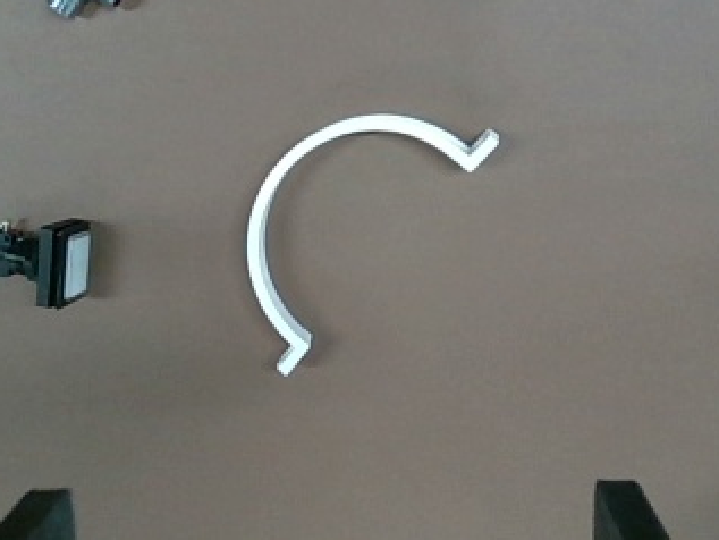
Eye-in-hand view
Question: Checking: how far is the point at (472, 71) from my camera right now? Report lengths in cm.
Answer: 52.7cm

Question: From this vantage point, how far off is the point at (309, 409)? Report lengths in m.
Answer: 0.584m

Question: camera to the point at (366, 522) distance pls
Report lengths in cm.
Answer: 60.1cm

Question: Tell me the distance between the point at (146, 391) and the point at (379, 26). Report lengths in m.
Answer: 0.277m

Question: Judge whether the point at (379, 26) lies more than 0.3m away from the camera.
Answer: yes

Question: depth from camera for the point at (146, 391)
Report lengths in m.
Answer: 0.585m

